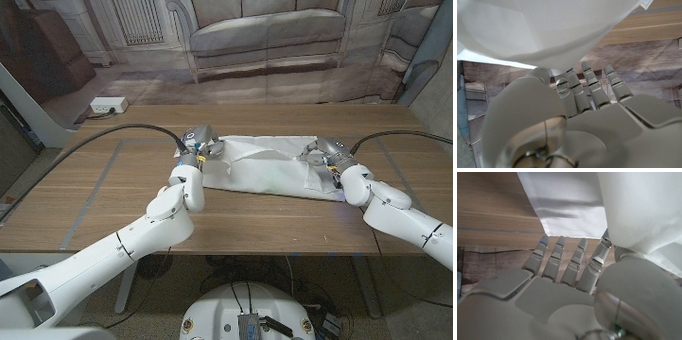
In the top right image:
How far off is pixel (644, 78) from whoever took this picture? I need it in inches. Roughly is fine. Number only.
20
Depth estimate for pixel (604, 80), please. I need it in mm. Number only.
528
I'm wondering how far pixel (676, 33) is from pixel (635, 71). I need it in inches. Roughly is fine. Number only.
8
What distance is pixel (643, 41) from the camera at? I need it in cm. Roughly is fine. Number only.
52
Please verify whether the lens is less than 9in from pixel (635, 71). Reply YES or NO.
NO
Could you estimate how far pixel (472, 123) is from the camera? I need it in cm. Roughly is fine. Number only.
71
